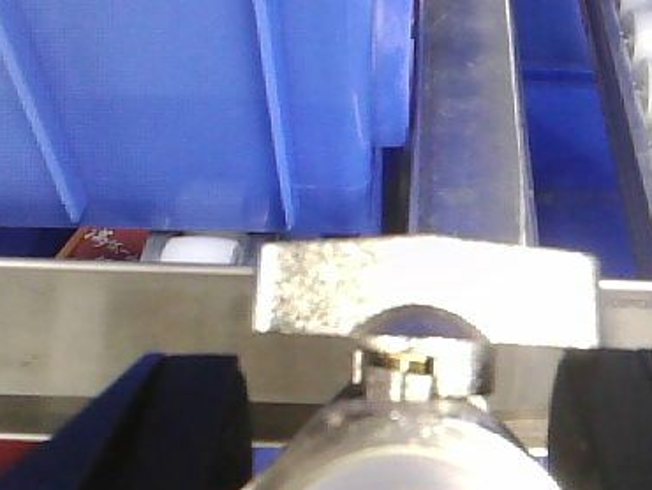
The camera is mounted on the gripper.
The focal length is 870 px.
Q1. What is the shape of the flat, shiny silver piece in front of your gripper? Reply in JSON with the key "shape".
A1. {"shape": "roughly rectangular bar"}

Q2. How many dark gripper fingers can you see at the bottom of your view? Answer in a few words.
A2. Two dark fingers

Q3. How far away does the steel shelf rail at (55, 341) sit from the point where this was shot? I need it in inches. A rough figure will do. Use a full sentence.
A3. In this image, the depth of the steel shelf rail at (55, 341) is roughly 11 inches.

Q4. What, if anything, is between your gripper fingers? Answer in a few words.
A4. A shiny metal fitting with a flat crosspiece

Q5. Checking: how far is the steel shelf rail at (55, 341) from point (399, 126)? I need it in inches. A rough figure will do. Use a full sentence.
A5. A straight line from the steel shelf rail at (55, 341) to point (399, 126) would be 5 inches long.

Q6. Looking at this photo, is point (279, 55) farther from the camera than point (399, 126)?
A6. no

